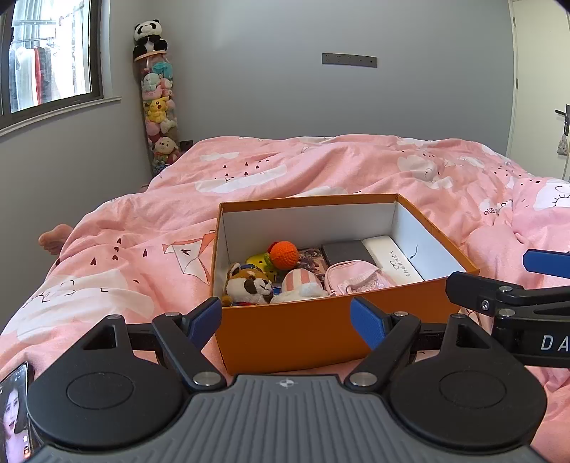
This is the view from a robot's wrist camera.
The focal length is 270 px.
<question>Give me the range from the camera to the pink duvet at <356, 167>.
1) 0.61 metres
2) 0.98 metres
3) 0.37 metres
4) 0.23 metres</question>
<answer>1) 0.61 metres</answer>
<question>Which is closer: the orange knitted ball at <284, 253>, the pink striped plush at <299, 282>?
1) the pink striped plush
2) the orange knitted ball</question>
<answer>1) the pink striped plush</answer>
<question>The pink striped plush at <299, 282> and the orange knitted ball at <284, 253>: distance?
1) 0.05 metres
2) 0.08 metres</question>
<answer>2) 0.08 metres</answer>
<question>i need the depth for point <267, 9>
1) 3.11 metres
2) 1.46 metres
3) 6.61 metres</question>
<answer>2) 1.46 metres</answer>
<question>The raccoon plush at <247, 284> — depth?
1) 0.32 metres
2) 0.15 metres</question>
<answer>1) 0.32 metres</answer>
<question>Find which of the open orange box at <285, 331> and the white case at <394, 262> lies farther from the camera.
1) the white case
2) the open orange box</question>
<answer>1) the white case</answer>
